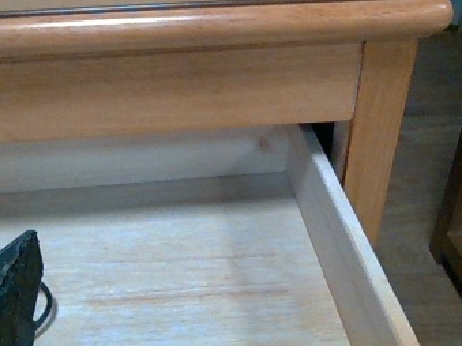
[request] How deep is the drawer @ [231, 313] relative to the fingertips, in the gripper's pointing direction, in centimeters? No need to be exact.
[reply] 18 cm.
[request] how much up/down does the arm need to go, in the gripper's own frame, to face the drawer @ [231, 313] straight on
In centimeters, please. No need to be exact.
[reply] 23 cm down.
